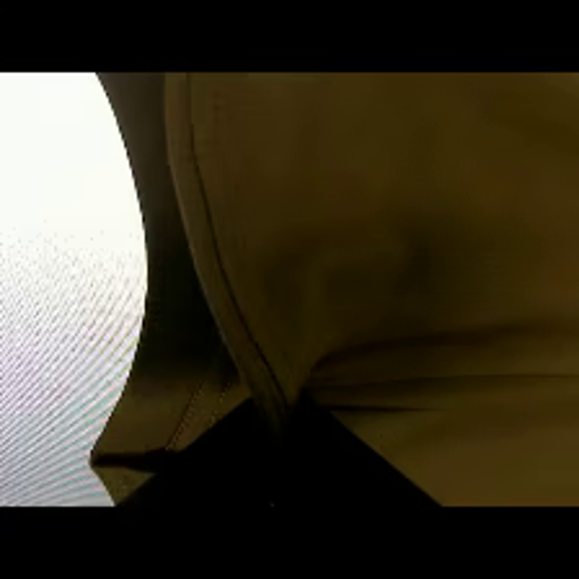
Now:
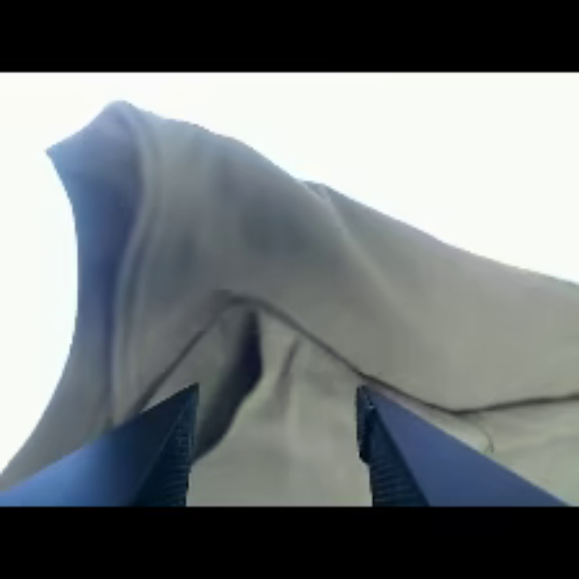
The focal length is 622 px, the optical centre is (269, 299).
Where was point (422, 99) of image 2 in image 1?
out of view
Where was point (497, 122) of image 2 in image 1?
out of view
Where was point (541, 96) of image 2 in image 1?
out of view
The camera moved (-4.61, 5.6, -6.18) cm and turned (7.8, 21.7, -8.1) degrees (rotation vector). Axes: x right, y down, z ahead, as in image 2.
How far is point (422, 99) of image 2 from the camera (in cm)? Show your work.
Match in image 1: out of view, so can't triangulate
Estimated depth: about 27.6 cm
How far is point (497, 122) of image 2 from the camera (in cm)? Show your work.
Match in image 1: out of view, so can't triangulate
Estimated depth: about 30.3 cm
